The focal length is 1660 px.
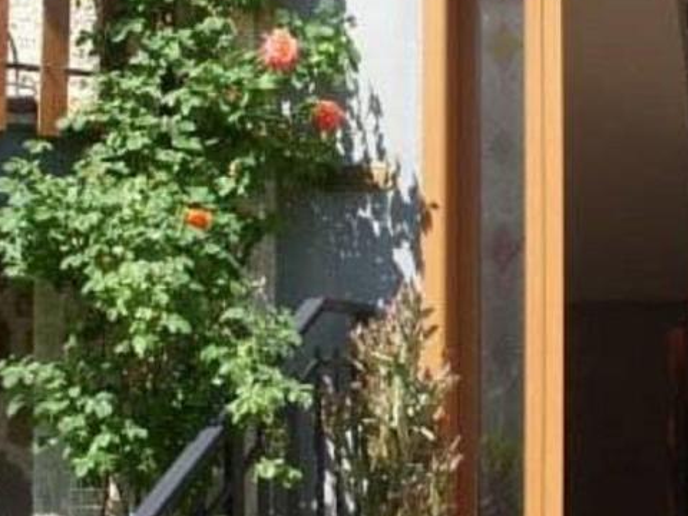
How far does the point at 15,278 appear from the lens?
5.35 metres

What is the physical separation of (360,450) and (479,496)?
0.56 meters

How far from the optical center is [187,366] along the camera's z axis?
527 cm

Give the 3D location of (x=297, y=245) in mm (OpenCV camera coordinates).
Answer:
(-162, -43, 5842)

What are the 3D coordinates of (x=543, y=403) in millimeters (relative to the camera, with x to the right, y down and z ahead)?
(686, 499, 5665)

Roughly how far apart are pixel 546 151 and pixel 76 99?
162 cm

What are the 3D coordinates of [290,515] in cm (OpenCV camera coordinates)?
(-17, 82, 530)

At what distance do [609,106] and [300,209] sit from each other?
4130 mm

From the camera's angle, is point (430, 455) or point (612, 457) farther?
point (612, 457)

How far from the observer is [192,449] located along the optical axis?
457cm

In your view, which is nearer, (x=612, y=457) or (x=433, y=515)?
(x=433, y=515)

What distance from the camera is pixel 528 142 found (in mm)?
5806

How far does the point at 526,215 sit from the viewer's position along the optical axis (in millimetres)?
5764

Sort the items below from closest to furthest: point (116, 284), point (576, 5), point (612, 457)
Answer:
point (116, 284) < point (576, 5) < point (612, 457)

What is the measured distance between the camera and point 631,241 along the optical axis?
10.8 metres

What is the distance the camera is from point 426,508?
17.5ft

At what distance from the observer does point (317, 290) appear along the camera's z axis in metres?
5.81

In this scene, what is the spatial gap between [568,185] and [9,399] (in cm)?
498

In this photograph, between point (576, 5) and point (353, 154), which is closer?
point (353, 154)

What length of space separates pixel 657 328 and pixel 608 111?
2.07m

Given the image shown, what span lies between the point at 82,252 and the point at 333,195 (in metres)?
1.01

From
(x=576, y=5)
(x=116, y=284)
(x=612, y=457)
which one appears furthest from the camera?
(x=612, y=457)

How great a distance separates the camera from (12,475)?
611 cm
